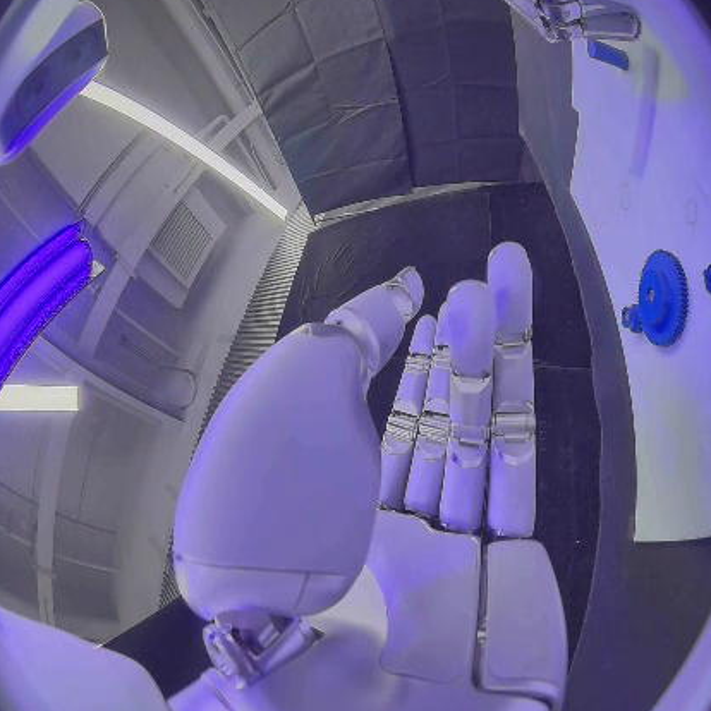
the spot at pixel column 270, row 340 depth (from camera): 116.8 cm
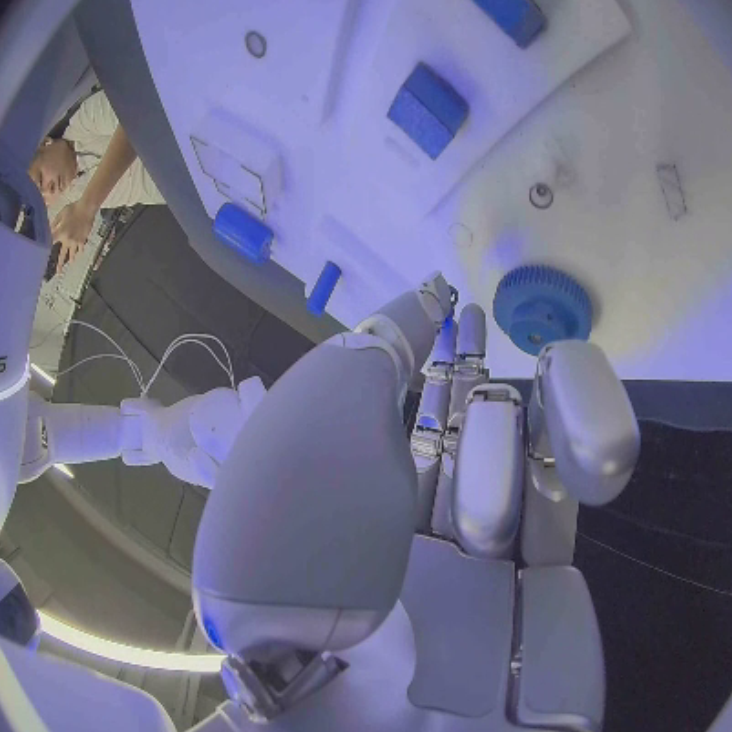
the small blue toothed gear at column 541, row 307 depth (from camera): 11.0 cm
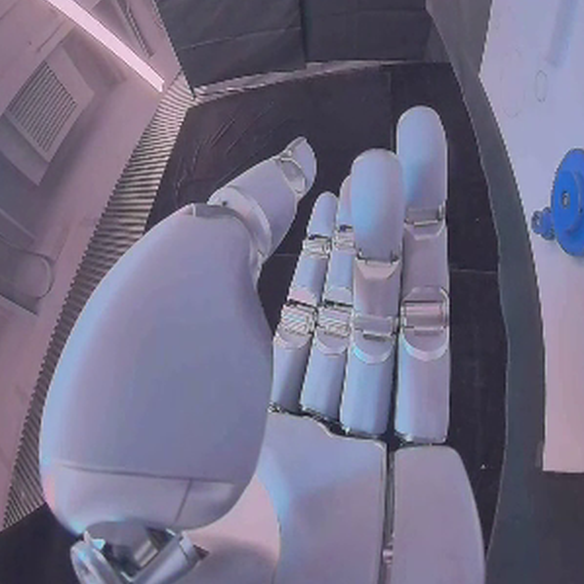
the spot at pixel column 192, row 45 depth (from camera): 109.9 cm
